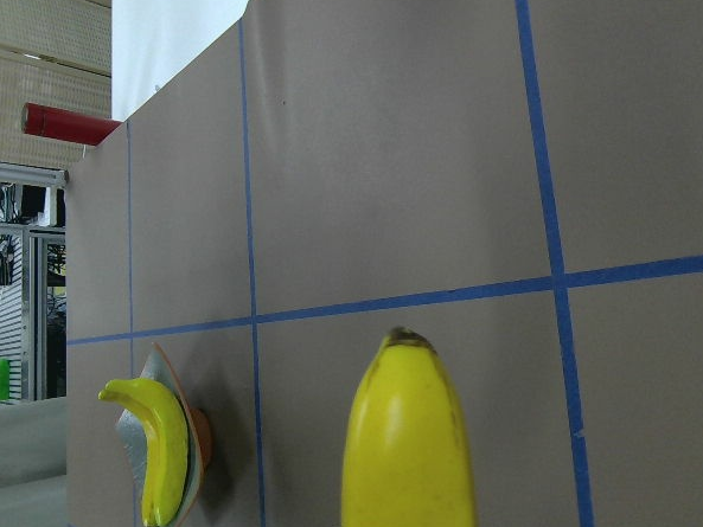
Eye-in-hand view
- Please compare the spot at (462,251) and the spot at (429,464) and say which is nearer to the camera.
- the spot at (429,464)
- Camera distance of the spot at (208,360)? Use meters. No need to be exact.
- 0.76m or so.
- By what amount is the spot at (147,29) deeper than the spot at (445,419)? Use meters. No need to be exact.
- Approximately 1.09m.
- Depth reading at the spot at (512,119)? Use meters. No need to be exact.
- The depth is 0.41m.
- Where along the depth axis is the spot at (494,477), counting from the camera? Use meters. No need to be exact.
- It's 0.41m away.
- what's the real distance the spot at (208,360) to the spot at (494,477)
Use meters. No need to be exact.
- About 0.46m apart.
